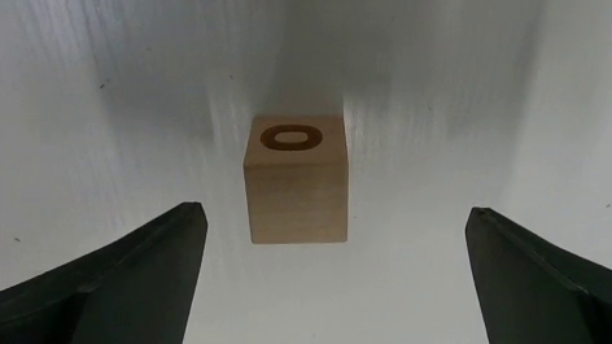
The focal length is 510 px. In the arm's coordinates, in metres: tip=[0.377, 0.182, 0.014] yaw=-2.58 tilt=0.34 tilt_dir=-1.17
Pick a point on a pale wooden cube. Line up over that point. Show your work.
Pale wooden cube: at (297, 155)
Going straight down, the gripper lands at: (329, 215)
Offset right in the image ≈ -0.009 m
Offset up in the image ≈ 0.018 m
Image right, in the arm's axes = (cos(yaw), sin(yaw)) = (cos(-2.58), sin(-2.58)) = (-0.846, -0.533)
Image up, in the arm's axes = (-sin(yaw), cos(yaw)) = (0.533, -0.846)
Move = offset right × image right + offset up × image up = -0.009 × (-0.846, -0.533) + 0.018 × (0.533, -0.846) = (0.017, -0.010) m
Goal = tip + move = (0.377, 0.182) + (0.017, -0.010) = (0.394, 0.172) m
Distance to move = √(0.017² + (-0.010)²) = 0.01972 m
Lined up to begin with (within 0.02 m)? 0.01972 < 0.02, so yes
